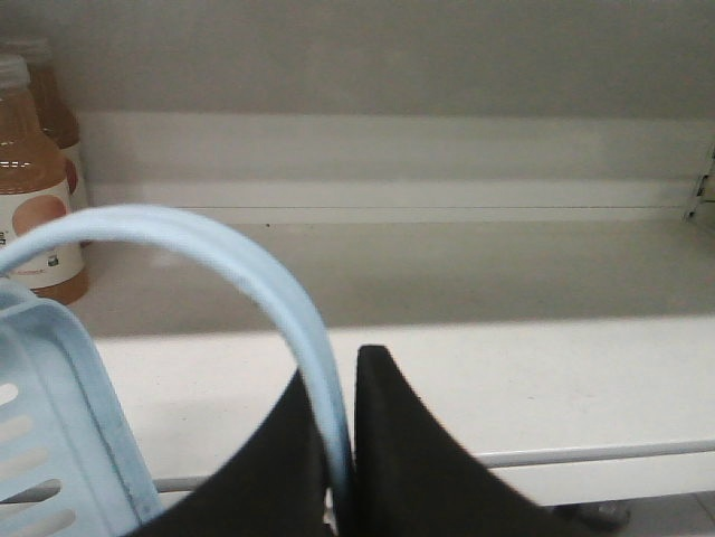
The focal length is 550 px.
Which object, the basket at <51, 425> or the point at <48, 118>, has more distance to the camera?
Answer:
point at <48, 118>
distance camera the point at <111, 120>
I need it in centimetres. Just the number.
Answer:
54.4
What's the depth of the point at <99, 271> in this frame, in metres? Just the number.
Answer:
0.476
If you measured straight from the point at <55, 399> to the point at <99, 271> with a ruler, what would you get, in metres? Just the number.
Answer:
0.300
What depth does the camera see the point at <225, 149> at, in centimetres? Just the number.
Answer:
57.3
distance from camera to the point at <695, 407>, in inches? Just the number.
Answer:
15.5
